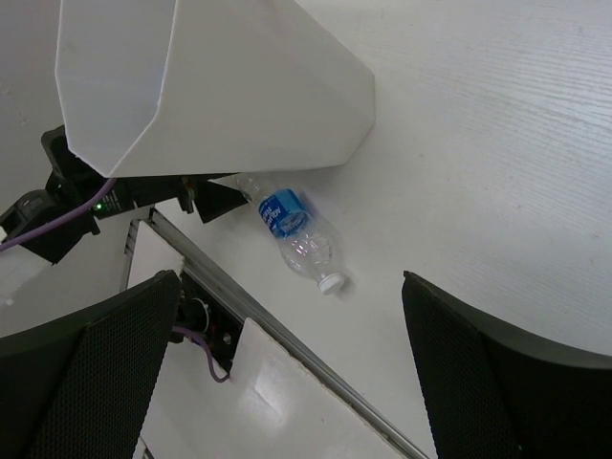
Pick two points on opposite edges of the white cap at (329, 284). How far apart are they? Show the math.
Actual size: about 3.6 cm
Endpoints: (321, 291), (343, 274)
Size in the image = sqrt((343 - 321)^2 + (291 - 274)^2) = 28 px
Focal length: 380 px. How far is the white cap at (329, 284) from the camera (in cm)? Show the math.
Depth = focal length * actual size / size in the image = 380 * 3.6 / 28 = 48.9 cm
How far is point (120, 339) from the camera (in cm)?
10.2
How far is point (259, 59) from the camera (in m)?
0.287
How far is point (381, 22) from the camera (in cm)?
45.2
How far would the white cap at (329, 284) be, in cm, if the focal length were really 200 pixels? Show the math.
Depth = focal length * actual size / size in the image = 200 * 3.6 / 28 = 25.7 cm
